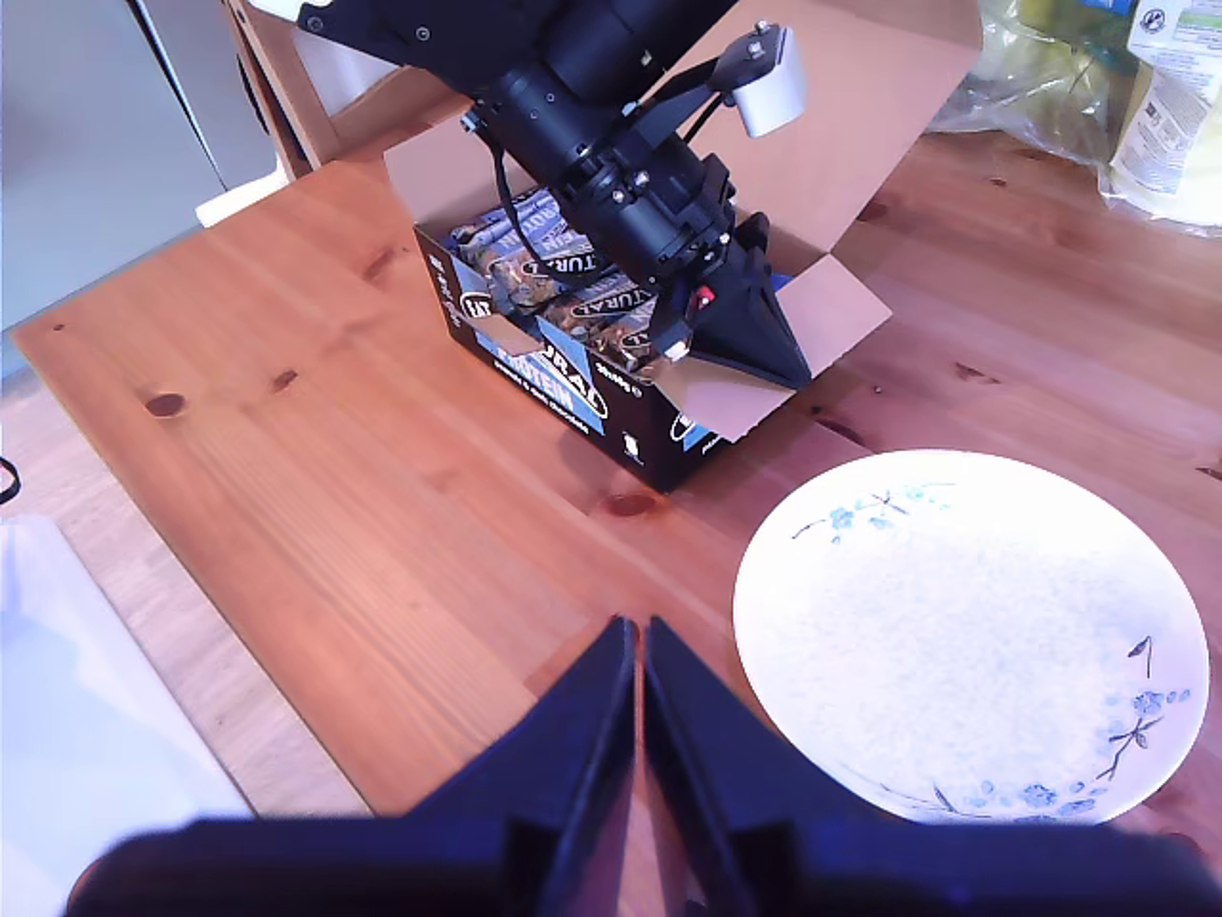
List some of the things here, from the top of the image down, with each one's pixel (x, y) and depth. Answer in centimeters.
open cardboard box: [879, 71]; 49.7 cm
white plastic package: [1165, 163]; 56.3 cm
white floral plate: [944, 635]; 40.7 cm

